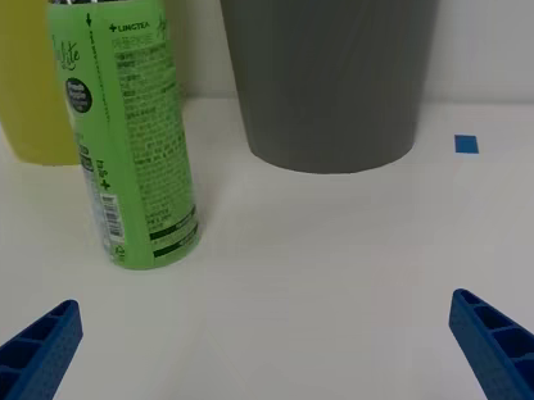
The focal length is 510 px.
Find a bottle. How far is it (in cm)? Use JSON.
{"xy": [111, 39], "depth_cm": 25.0}
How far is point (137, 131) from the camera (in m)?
0.274
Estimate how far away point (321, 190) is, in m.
0.394
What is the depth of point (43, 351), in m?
0.117
